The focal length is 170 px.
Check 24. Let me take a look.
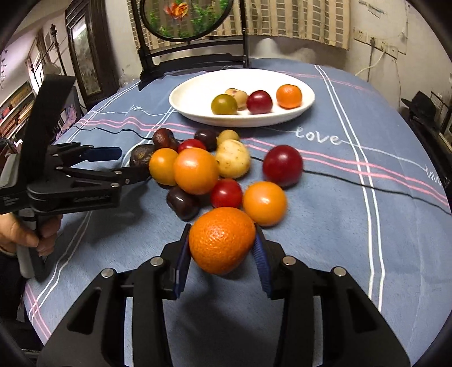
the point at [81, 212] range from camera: 16.8 cm
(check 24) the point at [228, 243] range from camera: 9.1 cm
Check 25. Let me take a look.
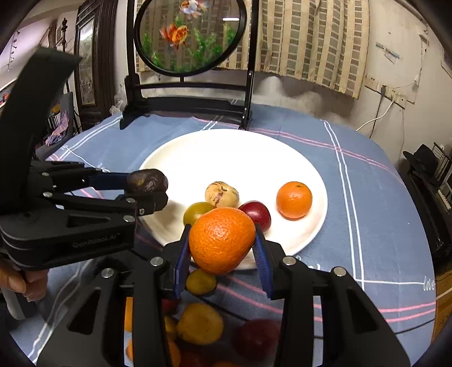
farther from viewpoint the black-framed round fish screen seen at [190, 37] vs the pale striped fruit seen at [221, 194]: The black-framed round fish screen
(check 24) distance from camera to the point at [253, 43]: 79.7 cm
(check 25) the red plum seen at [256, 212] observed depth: 16.5 cm
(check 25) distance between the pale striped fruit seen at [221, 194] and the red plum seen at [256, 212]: 4.3 cm
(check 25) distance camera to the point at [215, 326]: 9.7 cm
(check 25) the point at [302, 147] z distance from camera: 32.3 cm
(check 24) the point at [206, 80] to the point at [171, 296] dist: 39.4 cm
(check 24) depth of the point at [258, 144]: 20.9 cm
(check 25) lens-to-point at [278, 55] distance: 70.3 cm
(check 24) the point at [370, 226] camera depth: 11.8 cm
